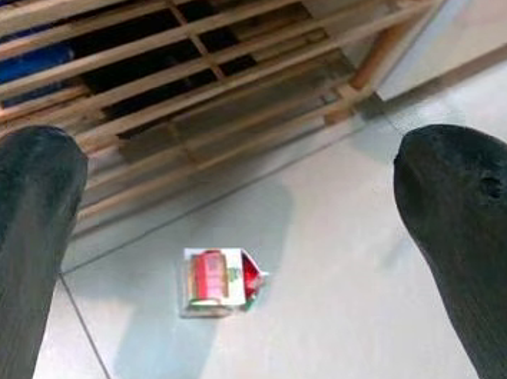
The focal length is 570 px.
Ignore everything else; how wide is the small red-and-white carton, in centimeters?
10.5
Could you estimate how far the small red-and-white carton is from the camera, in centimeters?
69.3
